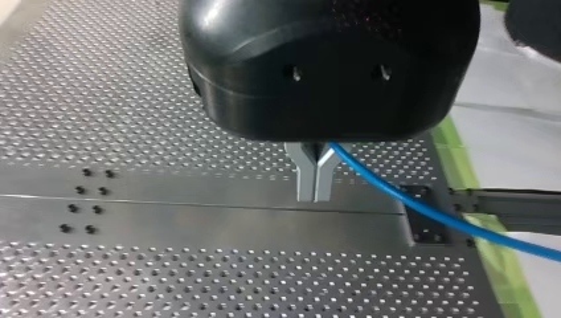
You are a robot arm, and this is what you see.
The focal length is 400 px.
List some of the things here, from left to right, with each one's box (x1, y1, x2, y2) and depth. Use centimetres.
- black metal bracket: [401, 186, 450, 244]; 55.6 cm
- green tape: [433, 117, 479, 189]; 64.7 cm
- black metal bracket: [451, 188, 561, 236]; 61.1 cm
- green tape: [464, 213, 541, 318]; 52.2 cm

